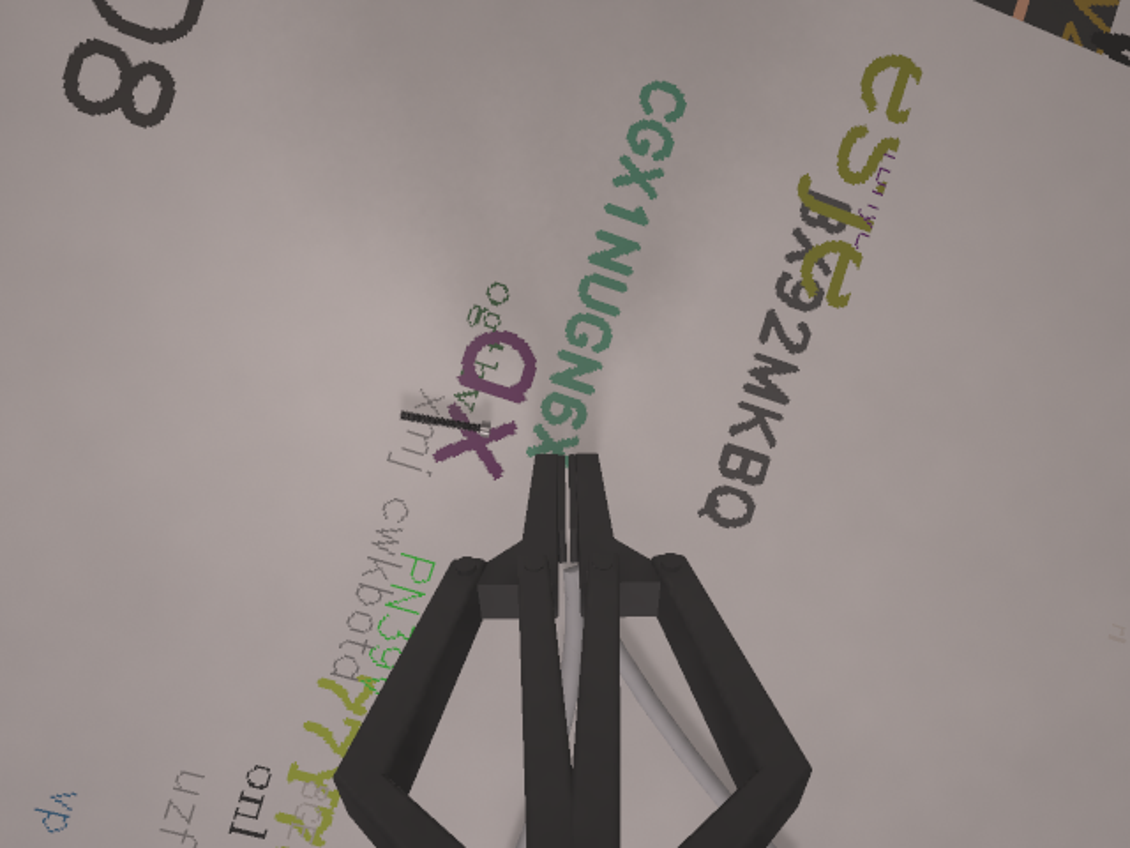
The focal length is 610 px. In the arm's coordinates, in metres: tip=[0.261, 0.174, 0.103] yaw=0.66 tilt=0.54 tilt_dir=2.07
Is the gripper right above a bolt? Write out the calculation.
Bolt: at (447, 423)
Going straight down, the gripper lands at: (564, 467)
Offset right in the picture ≈ -0.033 m
Offset up in the picture ≈ 0.014 m
Picture right, in the arm's axes = (cos(yaw), sin(yaw)) = (cos(0.66), sin(0.66)) = (0.790, 0.613)
Picture up, in the arm's axes = (-sin(yaw), cos(yaw)) = (-0.613, 0.790)
Move = offset right · picture right + offset up · picture up = -0.033 · (0.790, 0.613) + 0.014 · (-0.613, 0.790) = (-0.035, -0.009) m
New position = tip + move = (0.261, 0.174) + (-0.035, -0.009) = (0.226, 0.165) m
Distance to move = √((-0.035)² + (-0.009)²) = 0.036 m
Lined up (within 0.02 m)? 0.036 ≥ 0.02, so no
